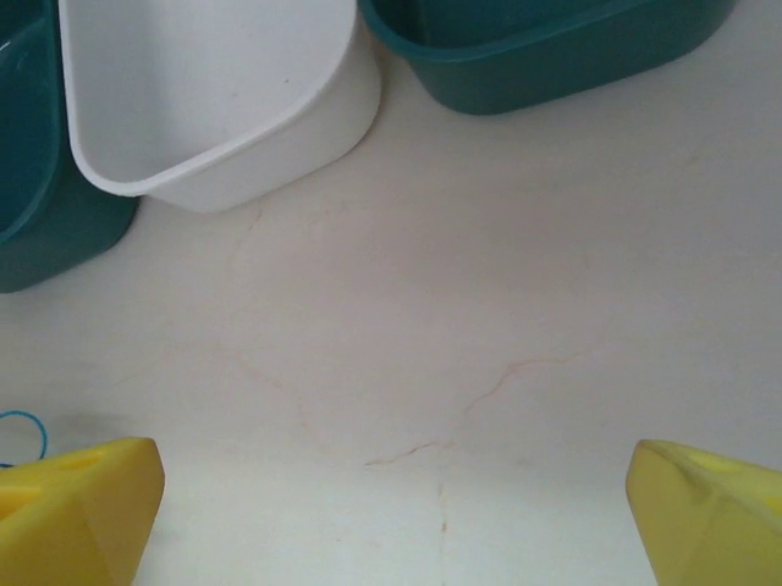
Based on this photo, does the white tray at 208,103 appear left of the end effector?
yes
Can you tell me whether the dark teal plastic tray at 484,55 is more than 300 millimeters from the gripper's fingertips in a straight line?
no
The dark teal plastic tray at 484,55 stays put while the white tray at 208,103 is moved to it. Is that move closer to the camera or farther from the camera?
closer
